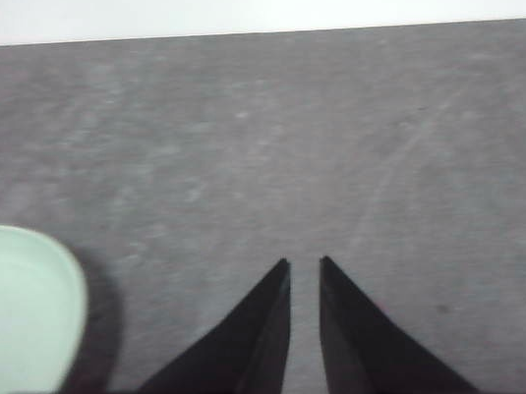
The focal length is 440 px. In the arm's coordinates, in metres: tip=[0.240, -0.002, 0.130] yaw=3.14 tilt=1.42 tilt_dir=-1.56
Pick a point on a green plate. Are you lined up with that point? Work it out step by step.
Green plate: at (33, 283)
Spot straight below the gripper: below the image
Error right in the image ≈ -0.170 m
Error up in the image ≈ 0.104 m
Image right, in the arm's axes = (cos(yaw), sin(yaw)) = (cos(3.14), sin(3.14)) = (-1.000, 0.002)
Image up, in the arm's axes = (-sin(yaw), cos(yaw)) = (-0.002, -1.000)
Move = error right × image right + error up × image up = -0.170 × (-1.000, 0.002) + 0.104 × (-0.002, -1.000) = (0.170, -0.104) m
New position = tip + move = (0.240, -0.002) + (0.170, -0.104) = (0.410, -0.106) m
Distance to move = √(0.170² + (-0.104)²) = 0.199 m
Lined up (within 0.02 m)? 0.199 ≥ 0.02, so no
